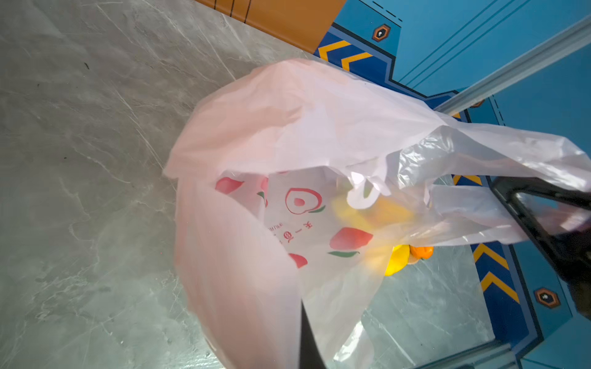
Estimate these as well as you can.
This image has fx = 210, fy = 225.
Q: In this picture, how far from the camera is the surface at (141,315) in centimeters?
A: I'd say 27.3 centimetres.
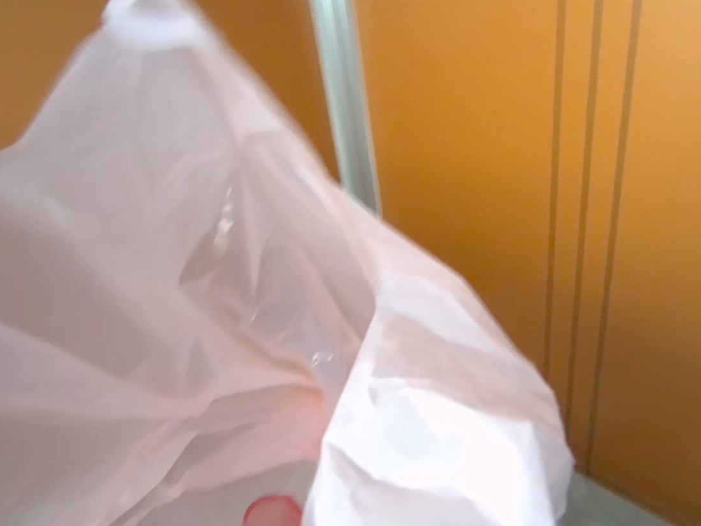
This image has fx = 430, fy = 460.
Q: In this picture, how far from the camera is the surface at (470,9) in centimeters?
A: I'd say 52.4 centimetres.
